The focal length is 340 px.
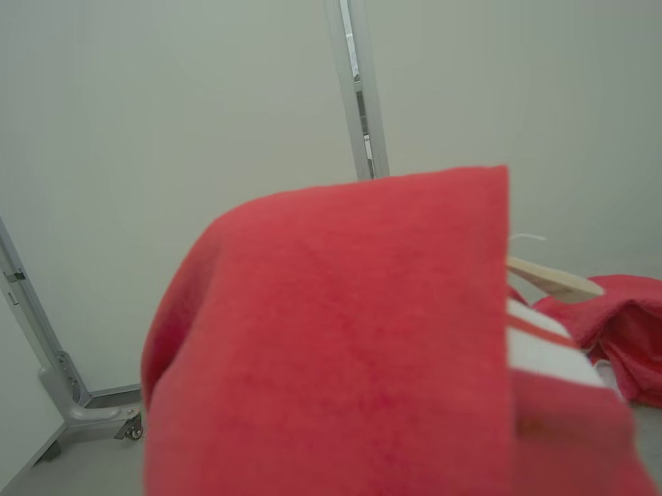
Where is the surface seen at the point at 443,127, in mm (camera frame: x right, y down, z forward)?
(268, -289, 818)

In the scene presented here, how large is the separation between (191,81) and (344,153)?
398 millimetres

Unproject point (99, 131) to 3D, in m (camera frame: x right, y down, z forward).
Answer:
(-0.564, -0.283, 0.786)

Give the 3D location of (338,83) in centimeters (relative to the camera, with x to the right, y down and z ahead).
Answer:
(1.6, -38.5, 79.0)

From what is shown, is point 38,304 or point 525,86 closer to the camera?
point 525,86

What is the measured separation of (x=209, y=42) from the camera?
748 mm

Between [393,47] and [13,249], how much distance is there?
1.10 meters

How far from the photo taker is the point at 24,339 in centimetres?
80.4

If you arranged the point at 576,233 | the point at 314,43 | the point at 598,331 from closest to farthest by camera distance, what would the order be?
the point at 598,331 → the point at 314,43 → the point at 576,233

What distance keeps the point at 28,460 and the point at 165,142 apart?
2.755 ft

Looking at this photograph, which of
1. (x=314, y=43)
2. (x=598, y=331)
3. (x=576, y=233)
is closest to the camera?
(x=598, y=331)

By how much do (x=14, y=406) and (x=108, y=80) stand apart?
0.81 m

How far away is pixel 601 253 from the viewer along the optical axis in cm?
90.7

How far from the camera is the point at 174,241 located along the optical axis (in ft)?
2.88

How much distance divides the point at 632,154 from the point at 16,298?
1601 mm

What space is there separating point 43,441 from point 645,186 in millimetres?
1658

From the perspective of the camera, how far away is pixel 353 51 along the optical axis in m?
0.77

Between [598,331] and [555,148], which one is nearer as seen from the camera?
[598,331]

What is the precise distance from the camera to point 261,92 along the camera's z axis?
30.92 inches

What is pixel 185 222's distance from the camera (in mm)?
864

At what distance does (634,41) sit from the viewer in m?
0.77

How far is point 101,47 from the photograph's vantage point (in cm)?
73.5
